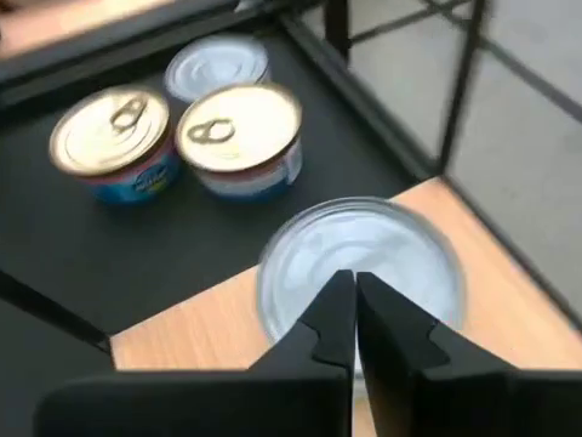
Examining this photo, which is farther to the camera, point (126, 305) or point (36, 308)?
point (126, 305)

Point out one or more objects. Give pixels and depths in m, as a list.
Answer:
- tin (406, 248): 0.167 m
- shelf (535, 340): 0.168 m

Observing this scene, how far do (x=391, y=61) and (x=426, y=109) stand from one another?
0.997 feet

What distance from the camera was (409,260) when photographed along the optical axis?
0.536 feet

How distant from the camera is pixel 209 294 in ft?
0.674

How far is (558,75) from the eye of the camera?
1.475m

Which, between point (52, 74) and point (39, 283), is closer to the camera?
point (39, 283)

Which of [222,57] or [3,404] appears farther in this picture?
[222,57]

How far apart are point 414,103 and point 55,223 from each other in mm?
1283

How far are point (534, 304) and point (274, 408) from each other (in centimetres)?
18.6

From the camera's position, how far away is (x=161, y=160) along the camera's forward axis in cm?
28.8

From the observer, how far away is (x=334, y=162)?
0.300 meters

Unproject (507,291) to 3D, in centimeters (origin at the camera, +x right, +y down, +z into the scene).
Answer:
(10.5, 3.5, 18.2)

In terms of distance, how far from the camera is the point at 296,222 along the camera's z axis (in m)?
0.185

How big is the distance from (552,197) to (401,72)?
69.2 centimetres

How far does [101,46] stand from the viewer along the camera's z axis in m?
0.384

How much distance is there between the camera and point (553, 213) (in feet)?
3.814

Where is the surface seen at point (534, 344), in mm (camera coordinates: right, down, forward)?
(109, 56, 167)
